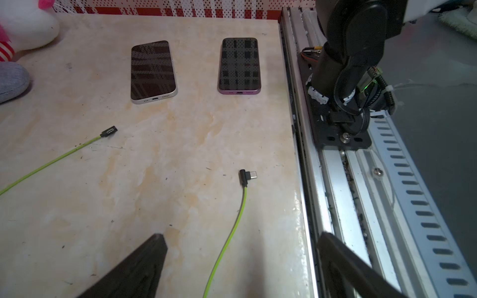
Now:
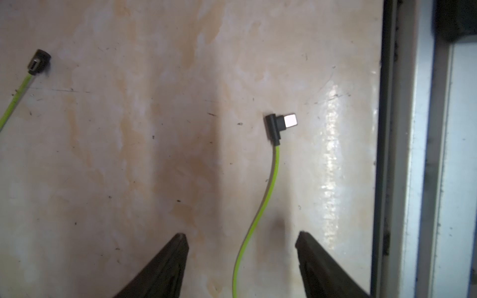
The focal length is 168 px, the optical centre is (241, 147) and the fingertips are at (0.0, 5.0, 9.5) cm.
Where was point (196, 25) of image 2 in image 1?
[208, 128]
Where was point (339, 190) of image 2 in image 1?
[283, 218]
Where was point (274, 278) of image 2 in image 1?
[237, 297]
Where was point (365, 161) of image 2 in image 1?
[296, 201]
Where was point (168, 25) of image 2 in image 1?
[194, 126]
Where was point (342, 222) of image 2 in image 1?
[287, 242]
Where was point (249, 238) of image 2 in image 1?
[221, 258]
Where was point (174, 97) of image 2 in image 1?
[187, 158]
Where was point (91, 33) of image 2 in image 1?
[149, 124]
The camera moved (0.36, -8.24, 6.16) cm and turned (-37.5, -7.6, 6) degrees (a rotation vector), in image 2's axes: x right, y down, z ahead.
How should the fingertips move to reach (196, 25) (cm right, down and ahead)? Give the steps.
Match in image 1: (208, 128)
Lens distortion: small, but non-square pixels can throw off triangulation
Depth ≈ 11.8 cm
Right of the camera ≈ -3.1 cm
Down from the camera ≈ -8.0 cm
From the fingertips = (right, down, depth) - fingertips = (-3.1, -8.0, 11.8) - (0.0, 5.0, 9.5) = (-3.1, -13.0, 2.3) cm
Between the fingers? no
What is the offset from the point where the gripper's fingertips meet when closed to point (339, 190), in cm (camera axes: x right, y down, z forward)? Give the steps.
Match in image 1: (283, 218)
Lens distortion: small
With the camera's turn undone = (283, 218) rotated by (37.5, 7.6, -6) degrees = (307, 98)
Shift in y = 98 - 190 = -92 px
Pixels from centre = 98 - 147 = -49 px
Depth = (focal length × move down - pixels from centre × move ahead) / shift = (168 × (-8.24) - (-49) × 6.16) / (-92) = (-1384.32 - (-301.84)) / (-92) = -1082.48 / (-92) = 11.8 cm
Right of the camera ≈ 7.0 cm
Down from the camera ≈ 2.8 cm
From the fingertips = (right, down, depth) - fingertips = (7.0, 2.8, 11.8) - (0.0, 5.0, 9.5) = (7.0, -2.2, 2.3) cm
Between the fingers? no
